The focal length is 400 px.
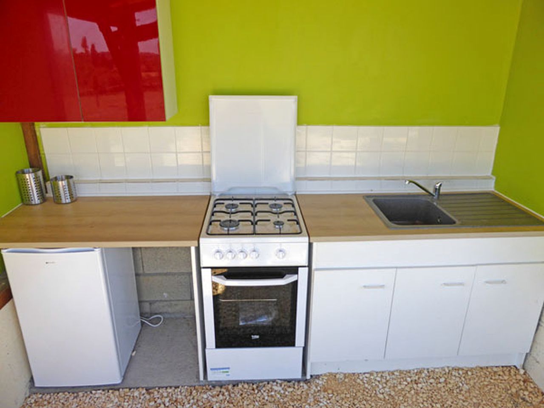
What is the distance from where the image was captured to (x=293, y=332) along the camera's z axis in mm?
2176

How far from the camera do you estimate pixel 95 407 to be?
216 centimetres

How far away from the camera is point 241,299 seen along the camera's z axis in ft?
6.80

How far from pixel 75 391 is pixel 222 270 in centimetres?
114

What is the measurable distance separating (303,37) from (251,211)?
1.06m

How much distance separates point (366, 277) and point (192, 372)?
46.5 inches

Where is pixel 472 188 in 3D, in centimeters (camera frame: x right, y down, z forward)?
(134, -11, 267)

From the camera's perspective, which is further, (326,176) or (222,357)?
(326,176)

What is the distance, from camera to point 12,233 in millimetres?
2008

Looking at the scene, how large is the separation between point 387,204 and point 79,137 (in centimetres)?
195

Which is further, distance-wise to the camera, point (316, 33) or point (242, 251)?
point (316, 33)

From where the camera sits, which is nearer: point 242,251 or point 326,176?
point 242,251

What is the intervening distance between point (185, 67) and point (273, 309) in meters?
1.47

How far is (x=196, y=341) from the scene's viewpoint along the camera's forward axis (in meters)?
2.63

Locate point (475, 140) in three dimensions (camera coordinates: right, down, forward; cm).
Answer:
(132, -41, 261)

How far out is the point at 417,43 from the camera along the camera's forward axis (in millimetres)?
2393

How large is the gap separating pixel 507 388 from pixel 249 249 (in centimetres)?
170

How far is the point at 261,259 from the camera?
6.57 ft

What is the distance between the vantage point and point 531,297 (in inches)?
87.7

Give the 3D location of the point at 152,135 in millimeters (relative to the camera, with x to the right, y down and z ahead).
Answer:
(-735, -420, 2475)

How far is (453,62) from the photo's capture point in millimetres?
2445
